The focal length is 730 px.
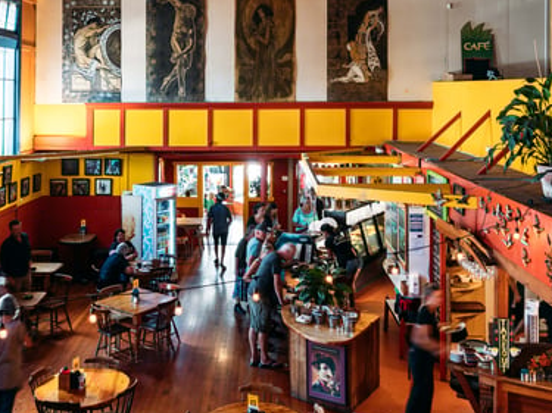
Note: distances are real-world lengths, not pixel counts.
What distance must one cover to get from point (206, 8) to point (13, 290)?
652 centimetres

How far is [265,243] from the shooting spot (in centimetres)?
1105

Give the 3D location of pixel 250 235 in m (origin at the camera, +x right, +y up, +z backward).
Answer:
(-0.44, -0.51, -12.85)

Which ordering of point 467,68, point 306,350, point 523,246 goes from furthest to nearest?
point 467,68, point 306,350, point 523,246

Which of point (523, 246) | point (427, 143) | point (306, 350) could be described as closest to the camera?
point (523, 246)

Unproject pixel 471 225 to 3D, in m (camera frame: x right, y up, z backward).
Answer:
(2.14, -0.21, -8.09)

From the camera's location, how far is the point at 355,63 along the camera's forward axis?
14130 millimetres

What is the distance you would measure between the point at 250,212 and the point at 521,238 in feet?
37.4

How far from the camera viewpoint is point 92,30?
1402 cm

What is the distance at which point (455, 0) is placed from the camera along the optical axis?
14.0m

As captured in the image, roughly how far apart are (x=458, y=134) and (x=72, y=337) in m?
6.56

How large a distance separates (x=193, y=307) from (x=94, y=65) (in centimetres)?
516

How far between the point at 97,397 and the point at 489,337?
408cm

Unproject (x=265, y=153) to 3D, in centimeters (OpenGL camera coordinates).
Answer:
(-21, 104, -1445)

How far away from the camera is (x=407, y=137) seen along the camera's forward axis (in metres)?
14.2

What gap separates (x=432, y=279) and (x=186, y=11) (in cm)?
701

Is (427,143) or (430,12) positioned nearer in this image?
(427,143)

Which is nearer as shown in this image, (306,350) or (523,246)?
(523,246)

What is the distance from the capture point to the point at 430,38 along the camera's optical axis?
14.1 meters

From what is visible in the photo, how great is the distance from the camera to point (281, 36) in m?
14.1

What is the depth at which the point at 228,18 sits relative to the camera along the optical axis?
14.1m

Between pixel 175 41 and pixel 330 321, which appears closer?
pixel 330 321

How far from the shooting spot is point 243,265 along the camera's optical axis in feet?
40.2
